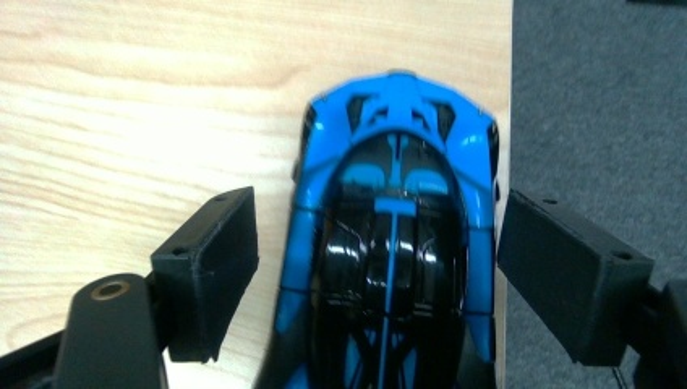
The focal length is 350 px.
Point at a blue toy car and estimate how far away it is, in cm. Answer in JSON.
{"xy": [363, 226], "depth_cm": 8.4}
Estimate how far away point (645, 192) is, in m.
0.76
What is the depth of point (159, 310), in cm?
6.6
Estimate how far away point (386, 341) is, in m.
0.08
